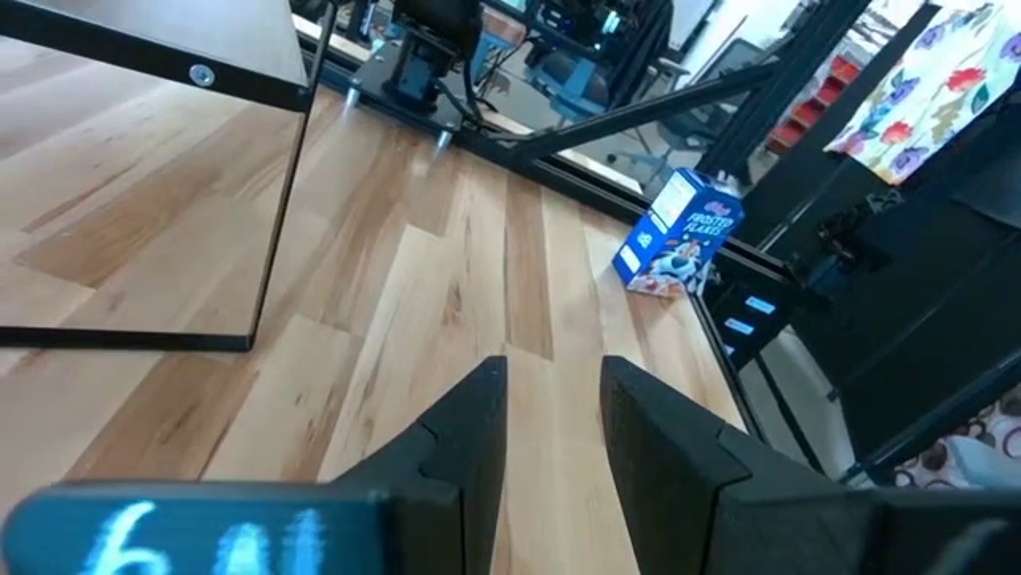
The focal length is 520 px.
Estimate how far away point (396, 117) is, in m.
0.575
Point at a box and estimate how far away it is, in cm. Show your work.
Location: (693, 216)
Endpoints: (641, 291), (716, 180)
Span in pixels = √((716 − 641)² + (291 − 180)²) = 134 px
Real span ≈ 12.8 cm
Distance from the camera = focal length × real span / span in pixels = 520 × 12.8 / 134 = 49.7 cm
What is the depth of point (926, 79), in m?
2.693
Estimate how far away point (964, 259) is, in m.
2.121
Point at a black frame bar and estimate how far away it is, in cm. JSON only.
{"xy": [130, 61], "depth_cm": 16.4}
